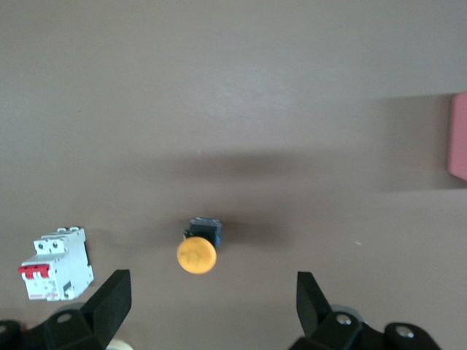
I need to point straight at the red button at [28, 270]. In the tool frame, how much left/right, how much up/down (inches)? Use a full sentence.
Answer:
The in-plane displacement from the gripper axis to the red button at [28, 270] amounts to 8.4 inches left and 2.3 inches down.
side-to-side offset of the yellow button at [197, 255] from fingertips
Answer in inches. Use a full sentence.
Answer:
Seen from the wrist camera, the yellow button at [197, 255] is offset from the fingertips by 1.0 inches left.
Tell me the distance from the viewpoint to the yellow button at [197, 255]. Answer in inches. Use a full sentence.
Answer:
The distance between the lens and the yellow button at [197, 255] is 11.2 inches.
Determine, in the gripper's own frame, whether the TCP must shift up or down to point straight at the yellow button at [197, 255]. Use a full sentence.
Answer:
In the gripper frame, the vertical direction toward the yellow button at [197, 255] is down.
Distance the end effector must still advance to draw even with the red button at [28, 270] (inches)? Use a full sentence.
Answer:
The axial distance from the jaws to the red button at [28, 270] is 5.3 inches.
